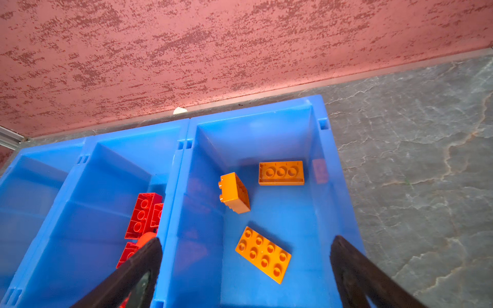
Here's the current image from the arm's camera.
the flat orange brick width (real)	1.3 in
